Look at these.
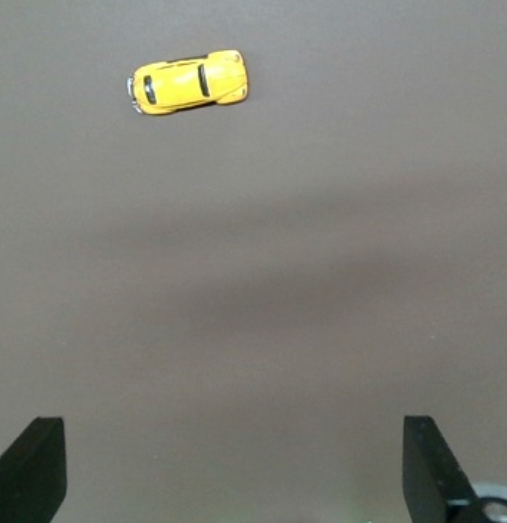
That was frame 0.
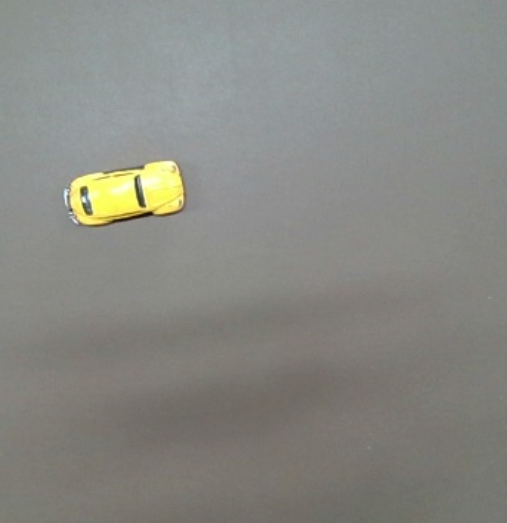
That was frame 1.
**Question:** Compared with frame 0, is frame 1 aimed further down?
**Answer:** No

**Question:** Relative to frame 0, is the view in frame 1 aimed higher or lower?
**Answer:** Higher

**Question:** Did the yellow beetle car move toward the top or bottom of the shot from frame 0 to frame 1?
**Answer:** Bottom

